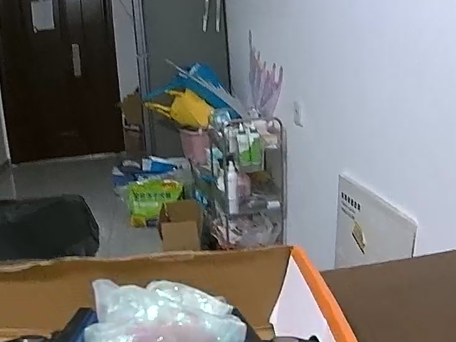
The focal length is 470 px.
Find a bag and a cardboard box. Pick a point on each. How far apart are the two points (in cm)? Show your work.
Bag: at (58, 225), depth: about 106.9 cm
Cardboard box: at (180, 222), depth: about 200.8 cm
Gap in the image plane: about 32.6 cm
Depth gap = 200.8 - 106.9 = 93.9 cm
Straight-line distance = sqrt(gap in the image plane^2 + depth gap^2) = sqrt(32.6^2 + 93.9^2) = 99.4 cm
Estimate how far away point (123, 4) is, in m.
4.237
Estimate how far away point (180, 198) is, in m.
2.524
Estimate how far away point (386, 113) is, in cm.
101.3
